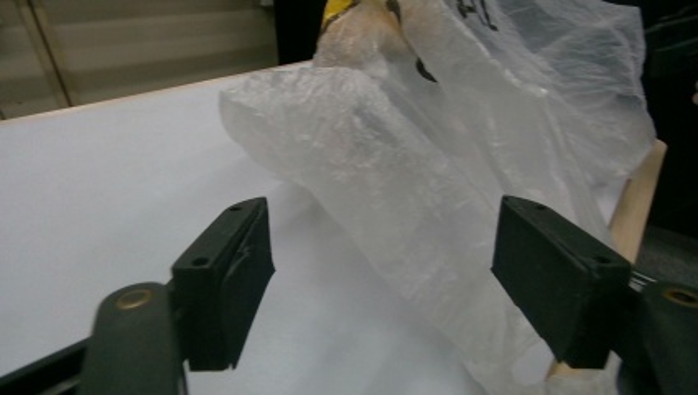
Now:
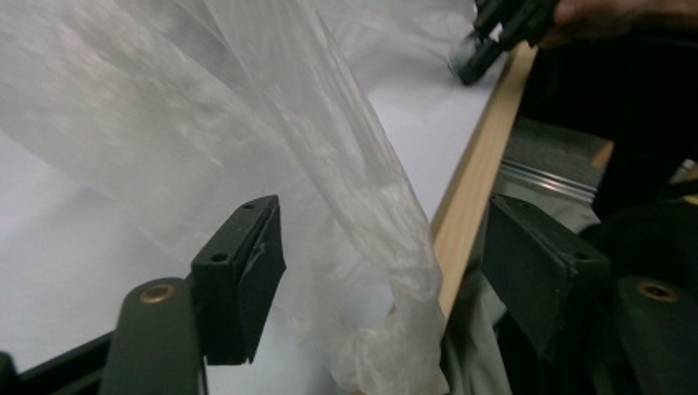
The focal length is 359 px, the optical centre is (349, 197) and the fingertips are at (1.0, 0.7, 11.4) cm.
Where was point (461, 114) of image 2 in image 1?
[601, 194]
